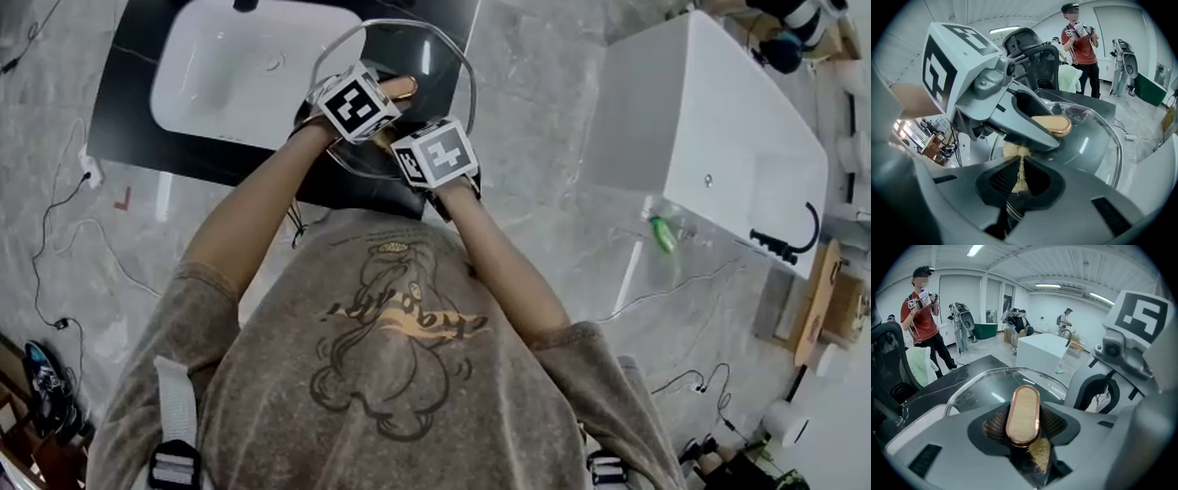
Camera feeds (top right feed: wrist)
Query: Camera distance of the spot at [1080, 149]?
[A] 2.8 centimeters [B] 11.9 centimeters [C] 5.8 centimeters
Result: [B] 11.9 centimeters
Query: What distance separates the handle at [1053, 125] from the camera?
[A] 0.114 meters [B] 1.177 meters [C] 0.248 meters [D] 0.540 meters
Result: [A] 0.114 meters
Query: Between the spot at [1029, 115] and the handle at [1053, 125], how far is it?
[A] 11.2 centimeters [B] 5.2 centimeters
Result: [B] 5.2 centimeters
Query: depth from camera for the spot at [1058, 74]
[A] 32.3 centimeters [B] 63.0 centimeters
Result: [B] 63.0 centimeters
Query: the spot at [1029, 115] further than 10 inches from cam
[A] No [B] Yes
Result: [A] No
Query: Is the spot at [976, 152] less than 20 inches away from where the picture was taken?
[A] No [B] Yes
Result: [B] Yes
